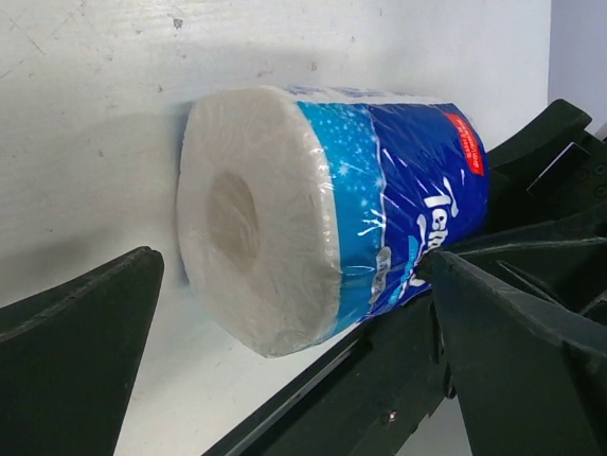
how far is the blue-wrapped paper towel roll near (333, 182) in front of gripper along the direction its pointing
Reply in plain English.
0.019m or so.
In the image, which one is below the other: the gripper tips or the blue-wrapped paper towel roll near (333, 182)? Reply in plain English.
The gripper tips appear below the blue-wrapped paper towel roll near (333, 182) in the image.
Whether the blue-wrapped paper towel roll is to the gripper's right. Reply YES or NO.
YES
